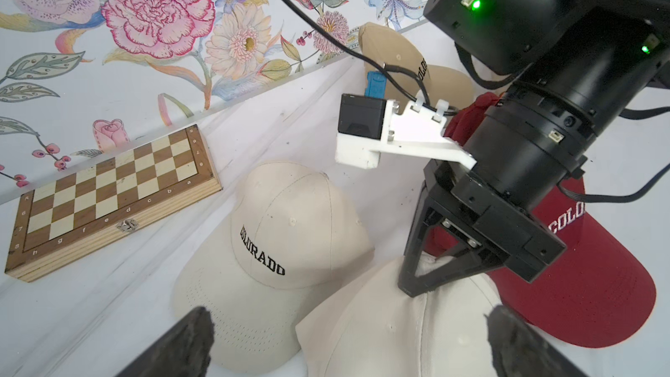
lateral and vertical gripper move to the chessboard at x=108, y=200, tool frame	0.319 metres to the left, 0.119 metres down
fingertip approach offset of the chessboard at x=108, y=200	0.248 metres
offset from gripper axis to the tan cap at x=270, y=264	0.081 metres to the left, 0.123 metres down
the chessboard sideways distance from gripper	0.319 metres to the left
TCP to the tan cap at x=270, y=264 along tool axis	0.146 metres
